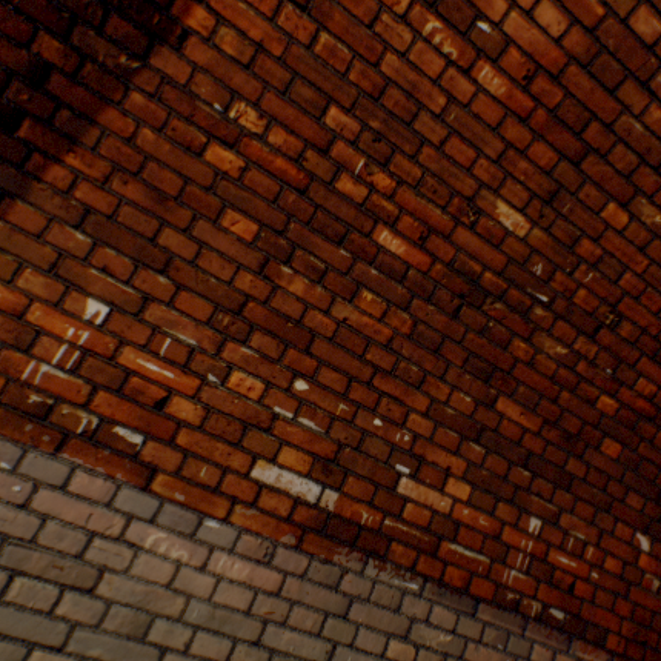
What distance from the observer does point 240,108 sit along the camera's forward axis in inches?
78.8

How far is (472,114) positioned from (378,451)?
147 cm

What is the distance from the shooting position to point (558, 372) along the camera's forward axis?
240cm

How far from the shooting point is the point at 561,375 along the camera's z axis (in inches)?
94.6

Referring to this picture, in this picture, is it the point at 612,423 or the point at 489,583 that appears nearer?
the point at 489,583

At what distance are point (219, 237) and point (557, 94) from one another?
58.6 inches

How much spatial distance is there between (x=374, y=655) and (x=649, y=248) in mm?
2243

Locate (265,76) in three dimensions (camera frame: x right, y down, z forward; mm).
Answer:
(-236, -953, 1986)

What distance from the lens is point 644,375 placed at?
248cm

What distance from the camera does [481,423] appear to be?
2.30 metres

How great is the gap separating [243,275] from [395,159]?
0.80 m

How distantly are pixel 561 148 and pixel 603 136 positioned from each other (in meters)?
0.18

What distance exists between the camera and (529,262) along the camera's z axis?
7.43ft

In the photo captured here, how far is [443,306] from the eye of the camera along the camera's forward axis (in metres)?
2.24

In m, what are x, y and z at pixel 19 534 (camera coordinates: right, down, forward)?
(-1.02, 0.68, 1.67)

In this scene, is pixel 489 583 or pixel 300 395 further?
pixel 489 583

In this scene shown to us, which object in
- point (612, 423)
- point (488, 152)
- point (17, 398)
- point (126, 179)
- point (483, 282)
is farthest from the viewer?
point (612, 423)

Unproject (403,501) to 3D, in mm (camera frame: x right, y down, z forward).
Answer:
(332, 774, 2130)

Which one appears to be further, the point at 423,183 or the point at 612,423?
the point at 612,423

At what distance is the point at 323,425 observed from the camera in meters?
2.07

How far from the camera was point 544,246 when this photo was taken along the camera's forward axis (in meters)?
2.25

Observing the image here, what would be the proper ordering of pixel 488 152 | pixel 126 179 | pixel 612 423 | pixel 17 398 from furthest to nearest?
1. pixel 612 423
2. pixel 488 152
3. pixel 126 179
4. pixel 17 398

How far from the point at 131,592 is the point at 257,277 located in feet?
4.10
